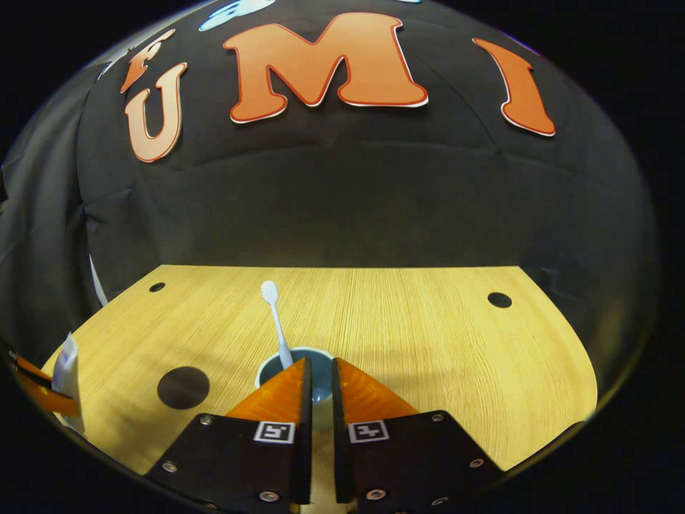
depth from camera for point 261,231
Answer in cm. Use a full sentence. The distance from the camera to point 261,231 is 48.0 centimetres.
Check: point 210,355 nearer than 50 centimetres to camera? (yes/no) yes
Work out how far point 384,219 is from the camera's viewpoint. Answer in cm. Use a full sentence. Looking through the camera, point 384,219 is about 43.4 centimetres away.
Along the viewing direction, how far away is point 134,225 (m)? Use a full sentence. The distance from the camera to point 134,225 is 0.505 metres.
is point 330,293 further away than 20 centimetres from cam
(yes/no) yes
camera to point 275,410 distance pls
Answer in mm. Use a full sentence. The distance from the camera to point 275,410 is 76 millimetres.
